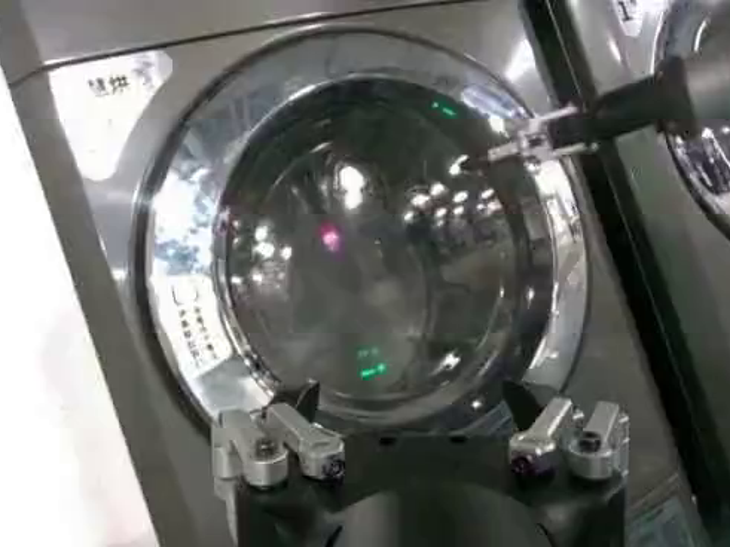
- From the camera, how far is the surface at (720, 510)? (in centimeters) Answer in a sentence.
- Measured from the camera, the surface at (720, 510) is 49.1 cm away.
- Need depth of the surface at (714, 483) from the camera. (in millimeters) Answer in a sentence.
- Relative to the camera, the surface at (714, 483) sits at a depth of 494 mm.
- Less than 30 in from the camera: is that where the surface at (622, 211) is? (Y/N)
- Y
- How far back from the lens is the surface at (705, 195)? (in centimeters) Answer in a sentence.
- Relative to the camera, the surface at (705, 195) sits at a depth of 49.6 cm.
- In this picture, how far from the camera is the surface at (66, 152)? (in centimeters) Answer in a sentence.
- The camera sees the surface at (66, 152) at a depth of 28.9 cm.
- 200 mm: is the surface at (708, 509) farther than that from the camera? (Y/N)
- Y
